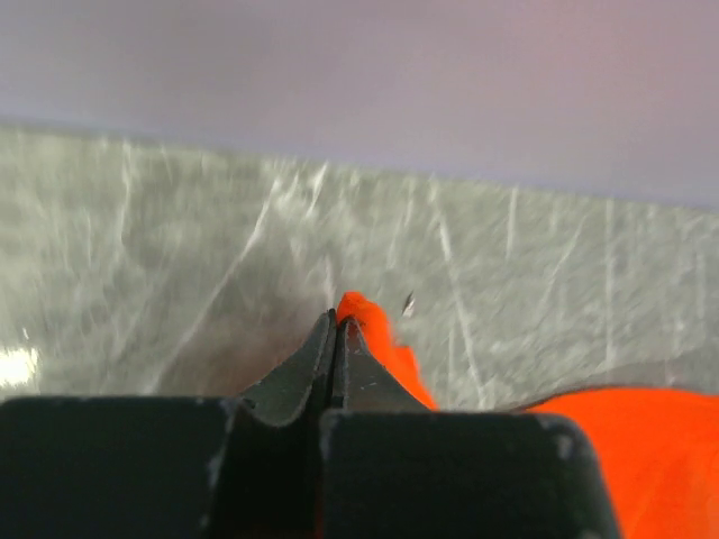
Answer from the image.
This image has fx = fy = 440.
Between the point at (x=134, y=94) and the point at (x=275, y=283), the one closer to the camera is the point at (x=134, y=94).
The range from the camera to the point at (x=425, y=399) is 28.1 cm.
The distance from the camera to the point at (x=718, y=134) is 30.3 cm.
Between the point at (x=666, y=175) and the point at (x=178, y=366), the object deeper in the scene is the point at (x=666, y=175).
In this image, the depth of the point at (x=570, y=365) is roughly 37.3 cm.
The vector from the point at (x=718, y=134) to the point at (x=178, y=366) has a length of 37.7 cm.
